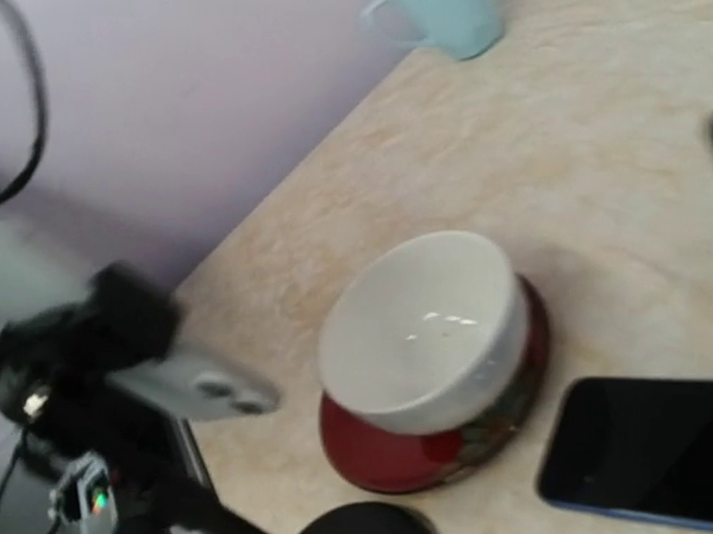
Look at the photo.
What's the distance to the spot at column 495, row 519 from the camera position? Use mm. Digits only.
345

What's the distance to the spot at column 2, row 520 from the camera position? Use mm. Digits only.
657

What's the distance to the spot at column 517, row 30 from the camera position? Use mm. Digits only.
652

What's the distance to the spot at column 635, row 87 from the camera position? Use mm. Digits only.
492

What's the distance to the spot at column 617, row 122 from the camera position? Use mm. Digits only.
481

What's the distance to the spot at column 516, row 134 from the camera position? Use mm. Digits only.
546

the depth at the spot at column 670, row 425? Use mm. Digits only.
312

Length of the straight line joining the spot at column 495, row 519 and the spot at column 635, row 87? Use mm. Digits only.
324

